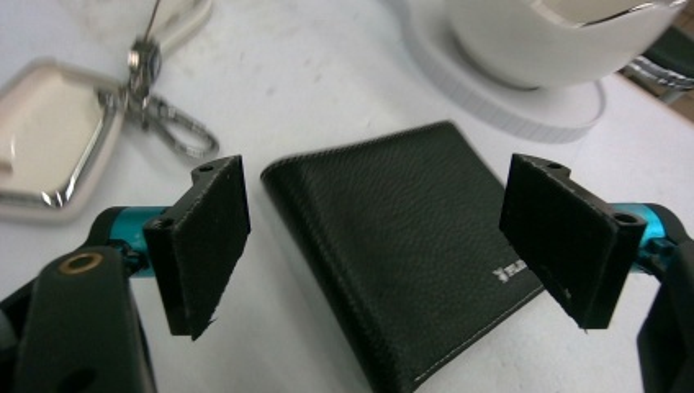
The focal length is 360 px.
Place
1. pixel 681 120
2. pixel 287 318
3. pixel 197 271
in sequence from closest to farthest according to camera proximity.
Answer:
pixel 197 271, pixel 287 318, pixel 681 120

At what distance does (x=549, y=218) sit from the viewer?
0.092 m

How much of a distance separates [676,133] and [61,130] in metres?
0.438

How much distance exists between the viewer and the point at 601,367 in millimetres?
150

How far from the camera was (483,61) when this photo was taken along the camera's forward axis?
23.2 cm

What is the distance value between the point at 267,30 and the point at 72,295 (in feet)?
0.668

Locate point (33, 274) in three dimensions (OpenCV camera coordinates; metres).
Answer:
(-0.100, 0.025, 0.112)

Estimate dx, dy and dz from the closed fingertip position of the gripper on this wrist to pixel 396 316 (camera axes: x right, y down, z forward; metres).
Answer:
(0.009, 0.035, 0.011)

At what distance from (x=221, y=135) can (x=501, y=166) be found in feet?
0.520

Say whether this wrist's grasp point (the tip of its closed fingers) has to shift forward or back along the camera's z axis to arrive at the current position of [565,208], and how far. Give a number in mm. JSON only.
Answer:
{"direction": "back", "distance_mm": 26}

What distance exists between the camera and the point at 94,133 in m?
0.139

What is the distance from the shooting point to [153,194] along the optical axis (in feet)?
0.458

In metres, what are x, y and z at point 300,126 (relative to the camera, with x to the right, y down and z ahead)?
(-0.024, -0.036, 0.183)

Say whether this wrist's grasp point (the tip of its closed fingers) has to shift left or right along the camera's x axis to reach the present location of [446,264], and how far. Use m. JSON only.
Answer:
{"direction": "right", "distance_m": 0.031}

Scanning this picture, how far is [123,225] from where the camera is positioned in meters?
0.081

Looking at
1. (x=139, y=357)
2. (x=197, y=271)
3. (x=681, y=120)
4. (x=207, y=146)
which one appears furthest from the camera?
(x=681, y=120)

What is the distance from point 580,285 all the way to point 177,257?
0.088 m

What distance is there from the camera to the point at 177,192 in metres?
0.143

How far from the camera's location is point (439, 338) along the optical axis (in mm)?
124

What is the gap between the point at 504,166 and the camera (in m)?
0.214

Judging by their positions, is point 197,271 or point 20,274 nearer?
point 197,271

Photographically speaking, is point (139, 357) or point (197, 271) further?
point (197, 271)

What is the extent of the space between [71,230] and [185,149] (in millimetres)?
49

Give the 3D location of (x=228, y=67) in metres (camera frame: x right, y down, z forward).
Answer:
(-0.064, -0.070, 0.193)

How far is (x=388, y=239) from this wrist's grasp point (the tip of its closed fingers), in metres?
0.031

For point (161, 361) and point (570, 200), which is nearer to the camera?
point (570, 200)
